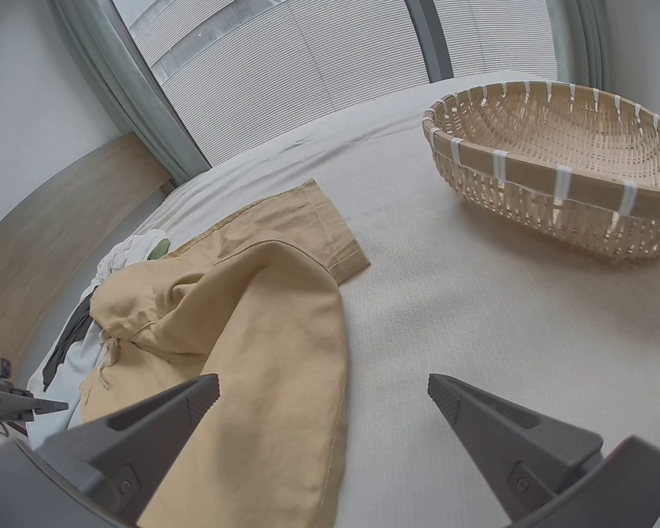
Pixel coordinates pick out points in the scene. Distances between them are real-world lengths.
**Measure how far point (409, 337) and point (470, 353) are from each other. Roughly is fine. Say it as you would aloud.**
Four centimetres

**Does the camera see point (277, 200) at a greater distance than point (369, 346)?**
Yes

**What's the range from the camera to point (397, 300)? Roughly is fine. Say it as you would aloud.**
Fifteen centimetres

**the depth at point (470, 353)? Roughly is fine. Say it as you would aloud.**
Ten centimetres

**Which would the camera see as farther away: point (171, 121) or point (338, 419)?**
Point (171, 121)

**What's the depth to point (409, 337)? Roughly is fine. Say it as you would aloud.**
Thirteen centimetres

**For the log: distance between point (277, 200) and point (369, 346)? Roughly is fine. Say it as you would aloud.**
Twenty-nine centimetres

